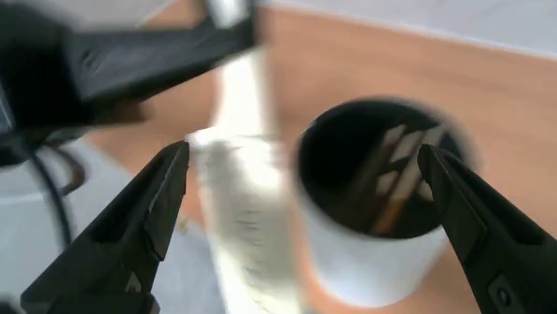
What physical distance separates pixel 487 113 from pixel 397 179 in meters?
0.385

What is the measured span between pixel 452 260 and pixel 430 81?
1.181 feet

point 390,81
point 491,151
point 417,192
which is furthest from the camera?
point 390,81

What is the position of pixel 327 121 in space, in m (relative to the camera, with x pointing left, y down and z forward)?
(-0.046, -0.034, 0.286)

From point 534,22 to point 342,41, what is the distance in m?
0.369

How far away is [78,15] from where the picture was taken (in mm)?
828

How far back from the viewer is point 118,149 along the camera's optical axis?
0.651 meters

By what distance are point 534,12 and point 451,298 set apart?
51.2 centimetres

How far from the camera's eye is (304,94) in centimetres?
64.0

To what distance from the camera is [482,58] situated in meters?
0.602

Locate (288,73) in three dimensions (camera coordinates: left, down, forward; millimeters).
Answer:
(-24, -193, 702)

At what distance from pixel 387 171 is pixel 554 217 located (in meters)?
0.307

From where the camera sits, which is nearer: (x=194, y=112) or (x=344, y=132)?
(x=344, y=132)

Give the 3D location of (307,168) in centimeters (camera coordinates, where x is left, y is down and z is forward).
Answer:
(-2.5, 1.0, 26.5)

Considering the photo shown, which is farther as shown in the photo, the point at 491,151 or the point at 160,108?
the point at 160,108

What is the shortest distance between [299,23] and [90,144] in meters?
0.603

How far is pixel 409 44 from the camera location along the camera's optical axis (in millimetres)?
685

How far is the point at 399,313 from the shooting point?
35.1cm

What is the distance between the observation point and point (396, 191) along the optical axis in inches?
9.43

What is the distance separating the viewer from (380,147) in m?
0.270

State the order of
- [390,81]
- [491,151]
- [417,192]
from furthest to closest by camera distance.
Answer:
[390,81] → [491,151] → [417,192]

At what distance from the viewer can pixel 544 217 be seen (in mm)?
388

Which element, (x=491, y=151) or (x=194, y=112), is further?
(x=194, y=112)
